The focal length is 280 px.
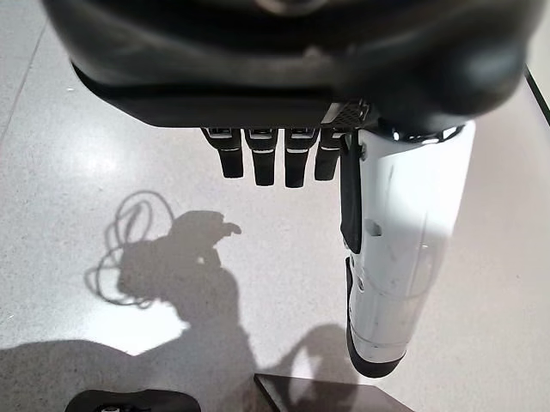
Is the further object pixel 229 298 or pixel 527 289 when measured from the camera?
pixel 527 289

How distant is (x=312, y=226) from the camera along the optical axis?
617 mm

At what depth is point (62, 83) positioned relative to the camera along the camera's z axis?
1.694ft

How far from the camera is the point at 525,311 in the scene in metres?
0.809

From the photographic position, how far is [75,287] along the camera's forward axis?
1.373 ft

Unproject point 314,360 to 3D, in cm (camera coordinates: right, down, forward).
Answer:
(6.1, 29.6, 51.9)

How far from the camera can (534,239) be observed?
3.125 ft

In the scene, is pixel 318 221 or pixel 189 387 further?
pixel 318 221

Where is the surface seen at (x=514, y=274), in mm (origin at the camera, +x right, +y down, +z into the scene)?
(716, 222, 847)

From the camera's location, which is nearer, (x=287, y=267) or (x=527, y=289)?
(x=287, y=267)

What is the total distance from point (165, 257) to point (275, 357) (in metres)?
0.262

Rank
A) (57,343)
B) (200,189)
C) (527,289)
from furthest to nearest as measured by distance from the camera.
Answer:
(527,289) > (200,189) > (57,343)

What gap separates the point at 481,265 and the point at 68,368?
97.1 centimetres

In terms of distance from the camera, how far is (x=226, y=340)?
473mm

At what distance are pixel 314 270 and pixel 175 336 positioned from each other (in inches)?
11.21

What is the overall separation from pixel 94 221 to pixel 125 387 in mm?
257

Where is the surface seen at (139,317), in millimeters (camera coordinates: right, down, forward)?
(-223, 181, 436)

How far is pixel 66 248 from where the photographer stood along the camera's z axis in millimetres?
432

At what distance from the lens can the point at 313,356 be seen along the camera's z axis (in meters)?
0.520

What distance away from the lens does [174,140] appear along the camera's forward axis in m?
0.559

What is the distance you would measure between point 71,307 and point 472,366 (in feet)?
2.787

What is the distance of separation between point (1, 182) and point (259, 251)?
42.9cm

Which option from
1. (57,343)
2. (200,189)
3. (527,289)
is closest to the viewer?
(57,343)
